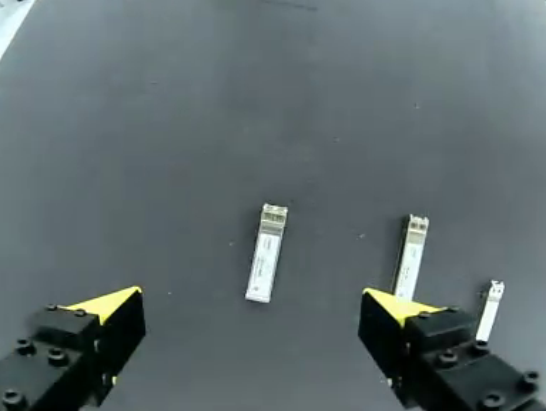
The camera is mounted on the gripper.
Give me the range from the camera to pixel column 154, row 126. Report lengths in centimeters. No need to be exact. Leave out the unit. 19
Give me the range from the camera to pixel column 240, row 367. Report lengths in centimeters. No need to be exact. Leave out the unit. 17
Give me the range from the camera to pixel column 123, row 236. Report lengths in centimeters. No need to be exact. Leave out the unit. 18
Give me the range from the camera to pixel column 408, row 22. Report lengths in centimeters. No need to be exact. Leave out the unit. 21
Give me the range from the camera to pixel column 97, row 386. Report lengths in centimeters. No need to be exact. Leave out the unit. 6
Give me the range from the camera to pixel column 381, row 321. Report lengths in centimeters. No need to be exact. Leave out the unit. 8
